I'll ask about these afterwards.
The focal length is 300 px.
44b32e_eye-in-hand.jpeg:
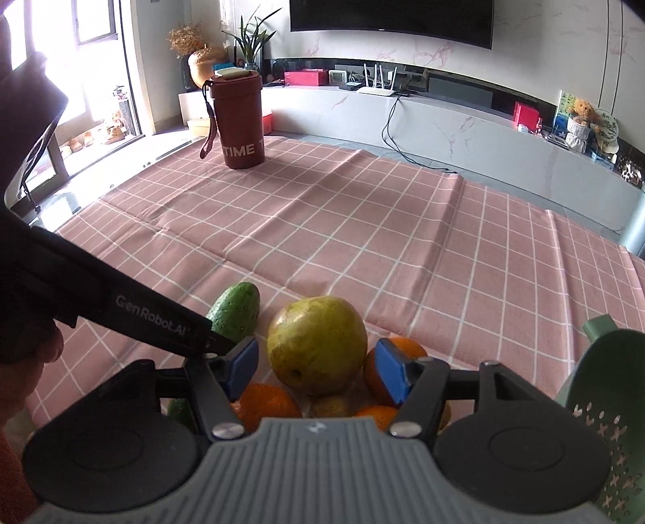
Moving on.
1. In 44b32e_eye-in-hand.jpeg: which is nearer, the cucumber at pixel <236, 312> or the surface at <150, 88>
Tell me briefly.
The closer one is the cucumber at pixel <236, 312>.
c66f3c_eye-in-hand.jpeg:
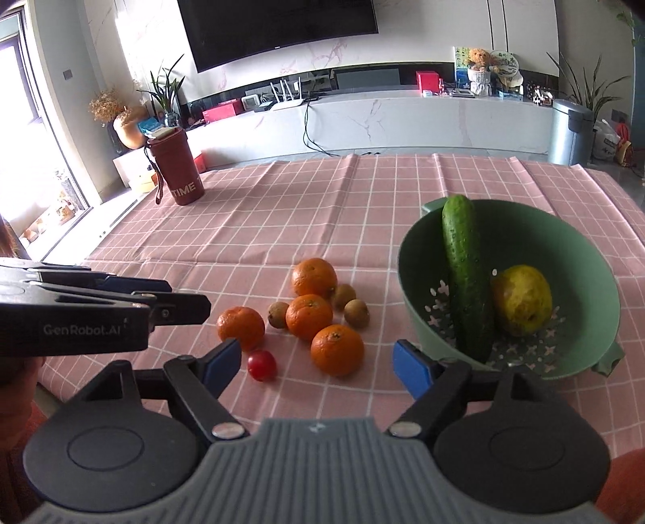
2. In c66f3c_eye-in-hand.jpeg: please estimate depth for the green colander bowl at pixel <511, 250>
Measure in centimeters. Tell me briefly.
The camera is 26.4 centimeters from the green colander bowl at pixel <511, 250>.
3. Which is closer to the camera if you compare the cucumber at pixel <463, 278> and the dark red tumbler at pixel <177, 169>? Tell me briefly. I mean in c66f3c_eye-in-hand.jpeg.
The cucumber is closer to the camera.
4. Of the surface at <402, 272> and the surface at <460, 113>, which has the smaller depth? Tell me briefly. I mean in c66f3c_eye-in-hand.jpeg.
I'd say the surface at <402, 272>.
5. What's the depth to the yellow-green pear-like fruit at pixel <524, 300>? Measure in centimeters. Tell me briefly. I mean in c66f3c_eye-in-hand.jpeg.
Roughly 19.8 centimeters.
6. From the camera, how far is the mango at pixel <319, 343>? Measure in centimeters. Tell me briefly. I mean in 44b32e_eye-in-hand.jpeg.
Close to 16.5 centimeters.
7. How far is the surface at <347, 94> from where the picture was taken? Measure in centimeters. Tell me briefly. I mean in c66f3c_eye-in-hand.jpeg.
160.9 centimeters, roughly.
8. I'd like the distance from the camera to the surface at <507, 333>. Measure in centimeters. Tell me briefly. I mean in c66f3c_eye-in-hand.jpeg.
I'd say 22.0 centimeters.
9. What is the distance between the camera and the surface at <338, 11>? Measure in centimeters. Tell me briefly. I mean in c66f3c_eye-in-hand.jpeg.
The surface at <338, 11> sits about 121.3 centimeters away.
